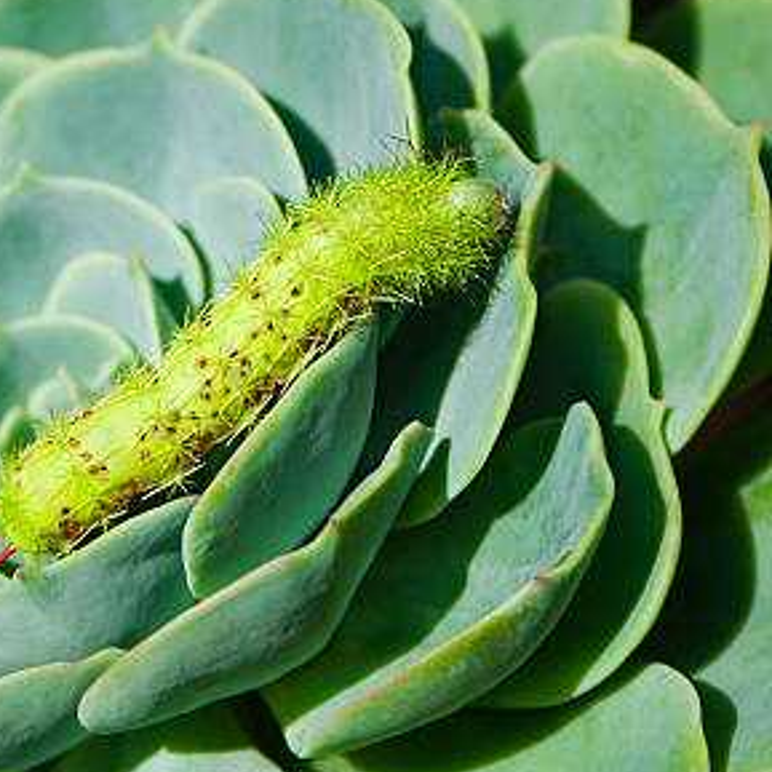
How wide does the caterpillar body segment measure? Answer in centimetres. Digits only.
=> 0.9
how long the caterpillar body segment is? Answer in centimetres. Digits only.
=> 5.0
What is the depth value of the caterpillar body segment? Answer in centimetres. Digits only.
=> 20.3
